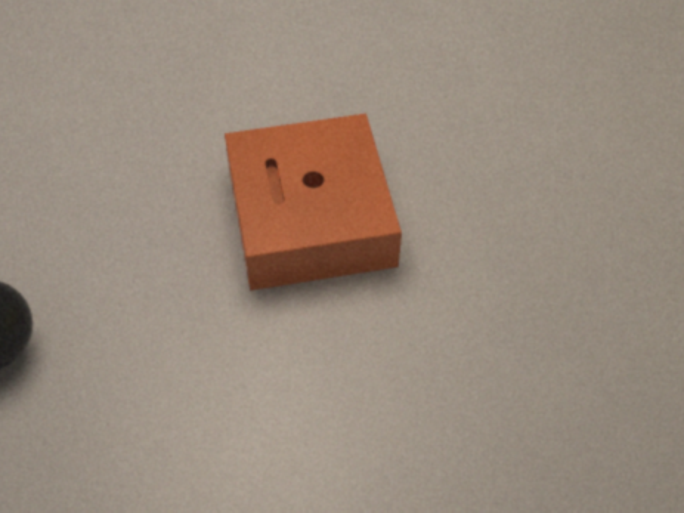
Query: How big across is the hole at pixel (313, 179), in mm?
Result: 10 millimetres
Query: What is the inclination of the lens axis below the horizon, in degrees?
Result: 55 deg
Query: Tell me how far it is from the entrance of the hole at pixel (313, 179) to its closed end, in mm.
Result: 10 millimetres
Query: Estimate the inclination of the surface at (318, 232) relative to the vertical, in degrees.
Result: 90 deg
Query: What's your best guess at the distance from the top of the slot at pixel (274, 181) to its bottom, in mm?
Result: 6 millimetres
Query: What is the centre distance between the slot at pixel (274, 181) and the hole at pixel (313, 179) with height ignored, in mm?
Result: 18 millimetres
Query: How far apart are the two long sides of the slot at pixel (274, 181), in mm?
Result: 6 millimetres
